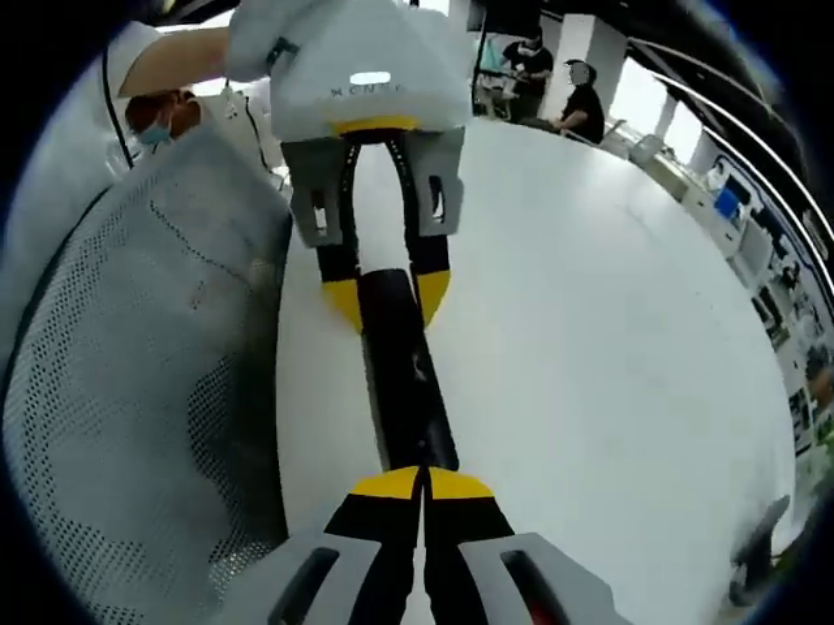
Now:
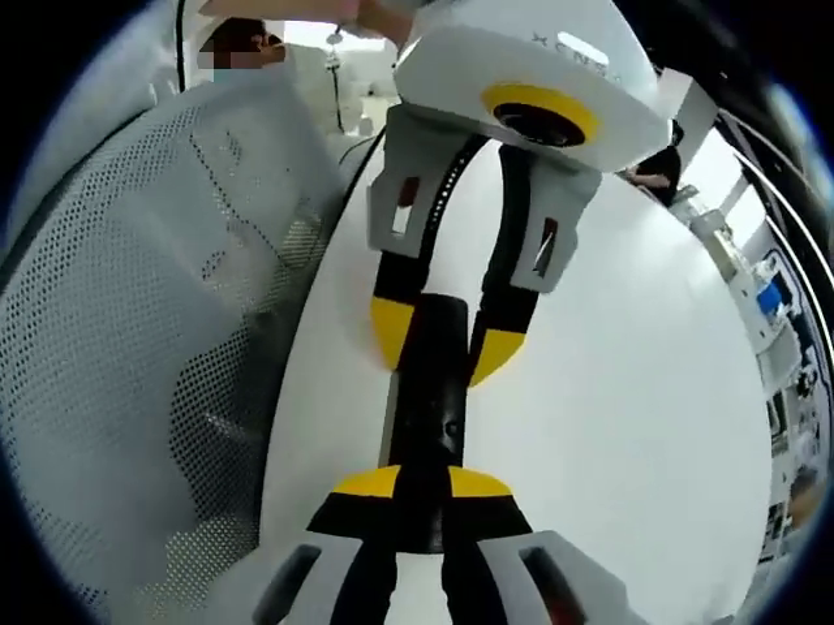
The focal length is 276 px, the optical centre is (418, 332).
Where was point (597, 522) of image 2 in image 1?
[598, 425]
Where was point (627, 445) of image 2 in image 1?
[602, 351]
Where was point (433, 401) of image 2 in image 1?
[402, 346]
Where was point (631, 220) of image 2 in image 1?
[558, 165]
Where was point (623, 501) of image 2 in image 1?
[618, 401]
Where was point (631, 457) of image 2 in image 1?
[610, 360]
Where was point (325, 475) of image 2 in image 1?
[332, 437]
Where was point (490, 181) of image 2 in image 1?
hidden
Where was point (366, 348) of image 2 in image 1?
[340, 326]
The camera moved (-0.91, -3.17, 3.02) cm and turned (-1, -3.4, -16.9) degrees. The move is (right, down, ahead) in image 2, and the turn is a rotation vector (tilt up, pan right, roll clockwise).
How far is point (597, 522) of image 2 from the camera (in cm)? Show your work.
Match in image 1: (598, 425)
Lens distortion: too large to triangulate
Depth: about 13.0 cm
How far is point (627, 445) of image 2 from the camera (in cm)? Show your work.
Match in image 1: (602, 351)
Lens distortion: too large to triangulate
Depth: about 16.1 cm
